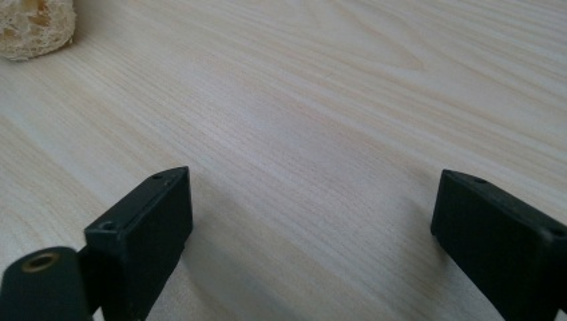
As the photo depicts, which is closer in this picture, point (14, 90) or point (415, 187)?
point (415, 187)

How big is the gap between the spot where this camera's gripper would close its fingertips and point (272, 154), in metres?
0.016

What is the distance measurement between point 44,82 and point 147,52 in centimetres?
4.7

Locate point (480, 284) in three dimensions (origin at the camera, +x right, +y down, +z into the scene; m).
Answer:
(0.047, 0.030, 0.069)

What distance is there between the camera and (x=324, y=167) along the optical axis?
11.2cm

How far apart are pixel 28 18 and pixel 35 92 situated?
0.104 feet

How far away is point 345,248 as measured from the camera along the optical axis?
0.319 ft

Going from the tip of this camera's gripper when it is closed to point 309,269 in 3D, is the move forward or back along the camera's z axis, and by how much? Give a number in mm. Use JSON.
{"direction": "back", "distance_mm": 18}

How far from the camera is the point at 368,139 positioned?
0.118m

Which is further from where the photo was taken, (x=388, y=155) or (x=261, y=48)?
(x=261, y=48)

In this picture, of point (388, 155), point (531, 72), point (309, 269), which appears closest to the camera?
point (309, 269)

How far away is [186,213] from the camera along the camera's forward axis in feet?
0.279

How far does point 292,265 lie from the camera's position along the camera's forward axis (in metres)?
0.095

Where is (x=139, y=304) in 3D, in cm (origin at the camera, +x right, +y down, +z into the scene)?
(-3.0, 3.0, 6.1)

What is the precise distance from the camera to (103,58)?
14.1 centimetres

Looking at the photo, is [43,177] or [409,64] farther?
[409,64]

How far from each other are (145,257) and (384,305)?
71 mm

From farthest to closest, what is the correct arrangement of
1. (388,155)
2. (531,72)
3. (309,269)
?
(531,72), (388,155), (309,269)

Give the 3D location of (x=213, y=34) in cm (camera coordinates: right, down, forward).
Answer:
(-3.6, -6.5, 14.9)

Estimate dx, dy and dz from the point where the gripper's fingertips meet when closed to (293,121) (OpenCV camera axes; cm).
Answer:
(-0.4, -2.3, 1.0)

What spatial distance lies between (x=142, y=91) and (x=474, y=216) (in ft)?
0.435

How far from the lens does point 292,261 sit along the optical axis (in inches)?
3.75

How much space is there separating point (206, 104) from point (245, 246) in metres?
0.064

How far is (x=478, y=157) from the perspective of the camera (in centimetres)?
11.4

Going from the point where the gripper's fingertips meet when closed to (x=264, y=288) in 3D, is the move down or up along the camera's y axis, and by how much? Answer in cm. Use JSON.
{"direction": "down", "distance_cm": 3.4}

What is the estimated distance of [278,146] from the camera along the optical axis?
11.6 cm

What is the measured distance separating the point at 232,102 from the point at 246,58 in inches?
1.09
